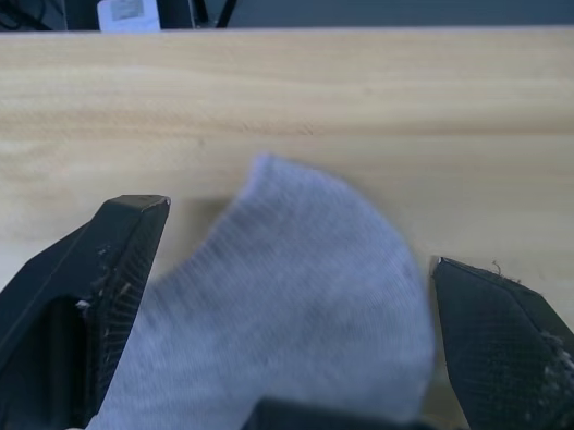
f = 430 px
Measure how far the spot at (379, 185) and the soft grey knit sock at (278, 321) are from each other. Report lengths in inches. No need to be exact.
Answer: 2in.
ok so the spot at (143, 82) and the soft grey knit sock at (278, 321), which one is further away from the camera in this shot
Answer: The spot at (143, 82).
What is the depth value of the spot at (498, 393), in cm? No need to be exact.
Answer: 8cm.
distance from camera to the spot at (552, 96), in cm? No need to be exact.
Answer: 13cm.
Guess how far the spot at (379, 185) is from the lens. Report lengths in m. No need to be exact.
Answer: 0.12m.
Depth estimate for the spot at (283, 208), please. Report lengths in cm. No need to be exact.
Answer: 11cm.
